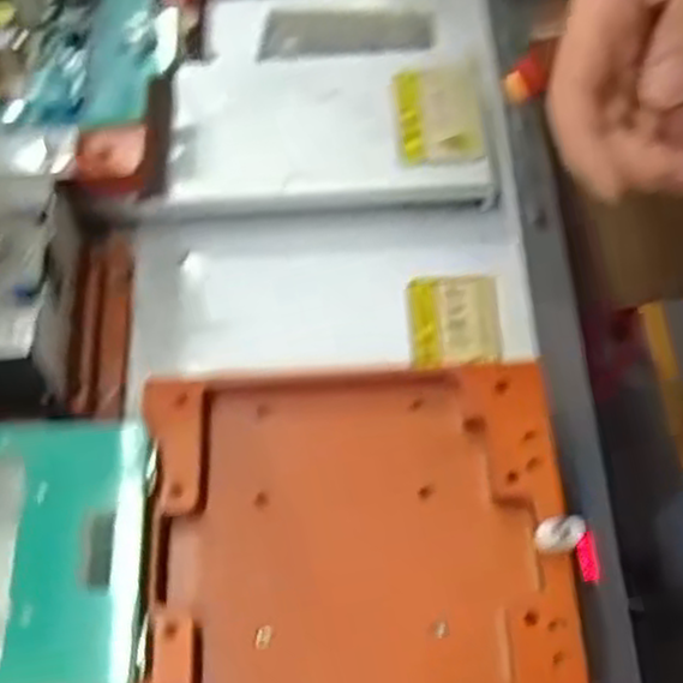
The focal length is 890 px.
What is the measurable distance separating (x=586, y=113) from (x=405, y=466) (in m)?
0.173

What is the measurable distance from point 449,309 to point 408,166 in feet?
0.318

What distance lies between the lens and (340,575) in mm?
409

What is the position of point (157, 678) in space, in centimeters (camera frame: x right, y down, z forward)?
(-8.0, 14.6, 36.3)

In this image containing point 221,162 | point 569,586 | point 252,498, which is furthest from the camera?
point 221,162

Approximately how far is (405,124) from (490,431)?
245 mm

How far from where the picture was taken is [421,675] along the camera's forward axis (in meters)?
0.375

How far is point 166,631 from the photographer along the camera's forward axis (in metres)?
0.377

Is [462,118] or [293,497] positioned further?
[462,118]

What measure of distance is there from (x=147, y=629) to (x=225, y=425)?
115 mm

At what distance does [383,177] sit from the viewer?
0.585 meters

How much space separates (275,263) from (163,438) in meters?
0.197

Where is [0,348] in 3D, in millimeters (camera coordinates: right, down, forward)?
(-171, 6, 450)

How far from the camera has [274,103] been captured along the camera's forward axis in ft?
2.024

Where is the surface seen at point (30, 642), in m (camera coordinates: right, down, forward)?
(-0.134, 0.129, 0.361)

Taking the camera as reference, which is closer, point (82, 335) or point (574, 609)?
point (574, 609)

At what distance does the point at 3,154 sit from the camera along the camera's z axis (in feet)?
1.799

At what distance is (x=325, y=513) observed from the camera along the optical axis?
16.87 inches

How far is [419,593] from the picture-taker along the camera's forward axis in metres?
0.400

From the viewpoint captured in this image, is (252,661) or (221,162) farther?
(221,162)

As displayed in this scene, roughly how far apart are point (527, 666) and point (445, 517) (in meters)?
0.082

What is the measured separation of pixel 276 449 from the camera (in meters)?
0.446

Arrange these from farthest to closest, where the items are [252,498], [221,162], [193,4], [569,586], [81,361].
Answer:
[193,4] > [221,162] > [81,361] > [252,498] > [569,586]
